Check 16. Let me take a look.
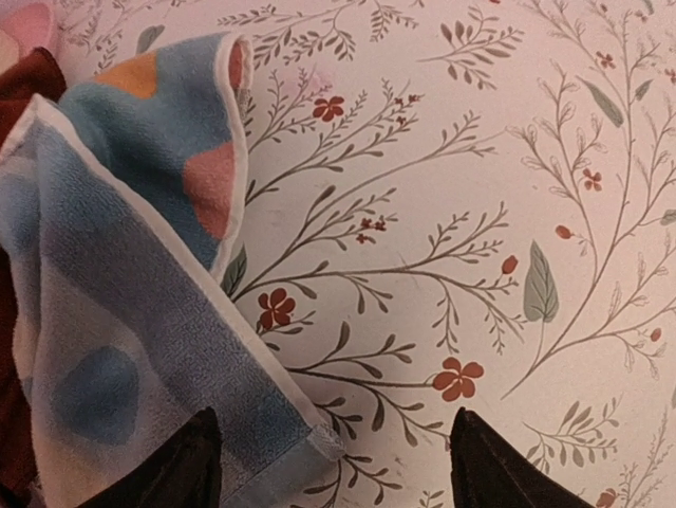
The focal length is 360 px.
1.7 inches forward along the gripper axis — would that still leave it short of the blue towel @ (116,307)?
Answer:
No.
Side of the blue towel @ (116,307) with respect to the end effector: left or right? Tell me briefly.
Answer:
Left.
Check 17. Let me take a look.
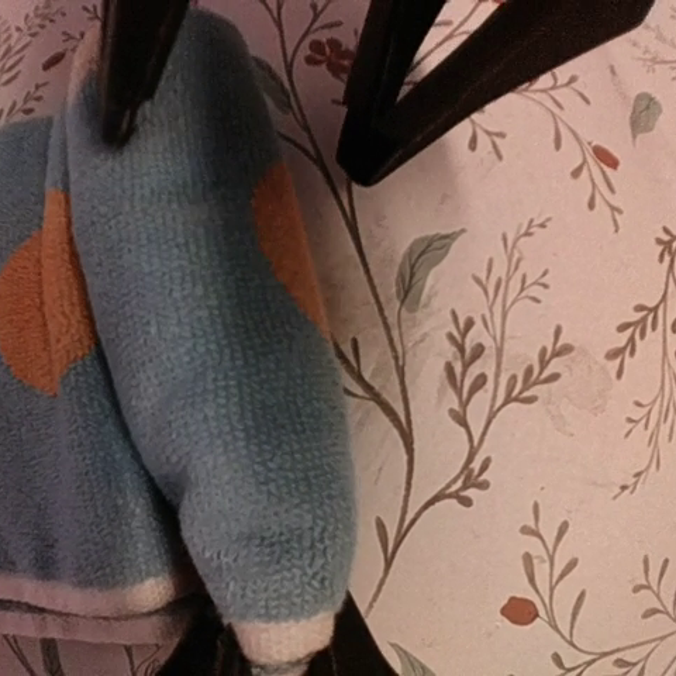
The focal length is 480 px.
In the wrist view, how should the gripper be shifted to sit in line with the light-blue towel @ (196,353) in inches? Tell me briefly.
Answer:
I'd say 0.5 inches to the left and 2.1 inches up.
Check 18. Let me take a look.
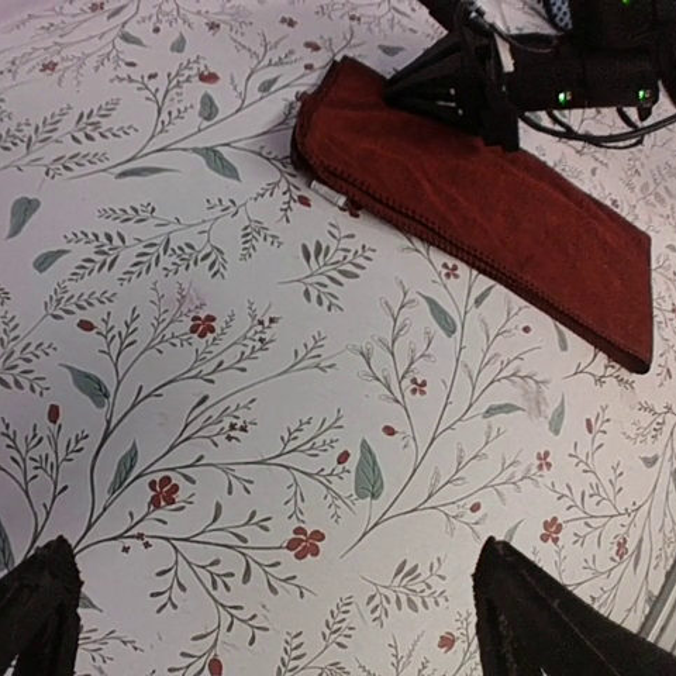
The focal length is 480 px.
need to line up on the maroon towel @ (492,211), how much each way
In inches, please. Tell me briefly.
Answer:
That's 6.2 inches to the right and 1.1 inches up.
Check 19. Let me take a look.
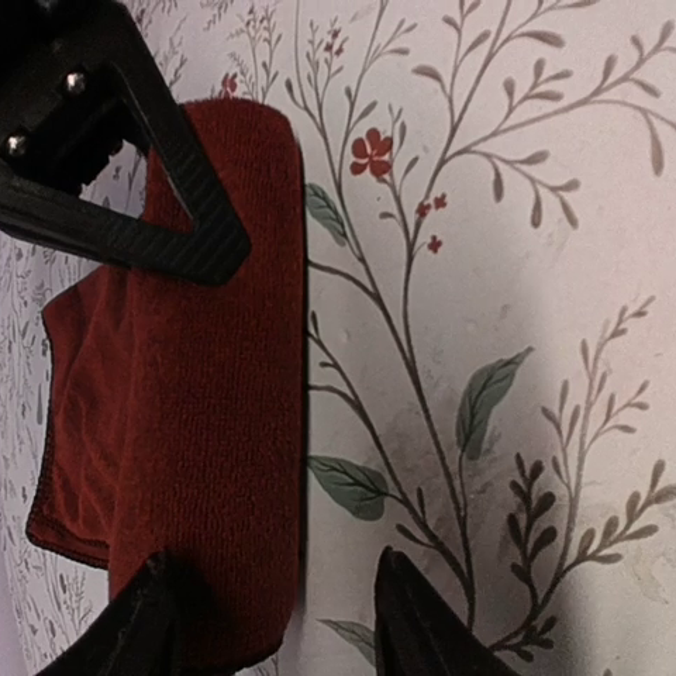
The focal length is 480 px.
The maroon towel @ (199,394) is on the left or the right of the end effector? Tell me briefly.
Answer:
Left.
